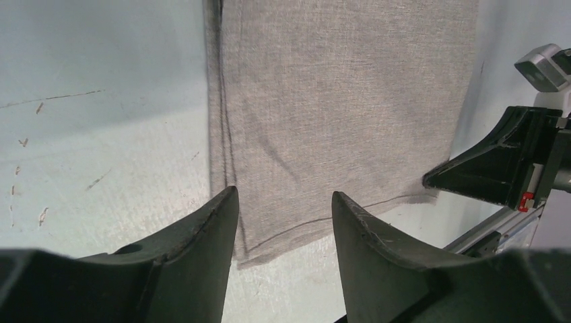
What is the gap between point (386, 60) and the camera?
0.841 feet

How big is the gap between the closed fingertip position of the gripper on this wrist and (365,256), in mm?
70

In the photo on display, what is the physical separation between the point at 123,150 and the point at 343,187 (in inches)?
7.49

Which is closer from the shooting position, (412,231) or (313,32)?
(313,32)

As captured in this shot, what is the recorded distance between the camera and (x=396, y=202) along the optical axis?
337mm

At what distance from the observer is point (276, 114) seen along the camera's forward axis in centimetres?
21.6

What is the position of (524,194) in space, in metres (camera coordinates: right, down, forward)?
(0.229, 0.031, 0.276)

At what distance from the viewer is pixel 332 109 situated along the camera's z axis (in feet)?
0.794

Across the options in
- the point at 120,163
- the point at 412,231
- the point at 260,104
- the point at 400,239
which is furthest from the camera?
the point at 412,231

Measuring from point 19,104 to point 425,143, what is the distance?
0.342m

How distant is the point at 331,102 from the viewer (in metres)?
0.239

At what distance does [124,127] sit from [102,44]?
1.77 inches

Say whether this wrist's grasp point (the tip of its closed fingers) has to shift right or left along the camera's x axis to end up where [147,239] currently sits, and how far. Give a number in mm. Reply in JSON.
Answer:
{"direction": "left", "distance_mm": 39}

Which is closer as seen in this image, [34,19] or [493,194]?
[34,19]

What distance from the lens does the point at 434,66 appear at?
0.964ft

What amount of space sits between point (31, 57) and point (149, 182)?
85mm

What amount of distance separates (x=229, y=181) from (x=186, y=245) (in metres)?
0.137

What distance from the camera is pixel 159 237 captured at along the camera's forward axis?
8.4 centimetres

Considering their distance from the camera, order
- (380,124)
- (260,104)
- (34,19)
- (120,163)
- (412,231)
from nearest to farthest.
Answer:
(34,19)
(120,163)
(260,104)
(380,124)
(412,231)

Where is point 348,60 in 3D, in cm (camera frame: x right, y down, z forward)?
(5.0, -8.3, 23.4)

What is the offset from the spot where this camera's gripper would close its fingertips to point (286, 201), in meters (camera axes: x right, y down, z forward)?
(0.001, 0.016, 0.100)

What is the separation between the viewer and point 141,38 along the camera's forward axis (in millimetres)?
157

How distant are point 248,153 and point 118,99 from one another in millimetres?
90

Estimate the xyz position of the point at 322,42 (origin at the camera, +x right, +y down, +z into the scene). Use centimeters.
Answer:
(2.7, -9.1, 21.6)

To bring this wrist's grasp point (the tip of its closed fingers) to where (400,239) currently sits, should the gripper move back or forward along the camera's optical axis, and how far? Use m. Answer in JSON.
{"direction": "back", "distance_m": 0.066}

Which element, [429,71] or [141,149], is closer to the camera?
[141,149]

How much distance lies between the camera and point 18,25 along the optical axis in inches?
5.18
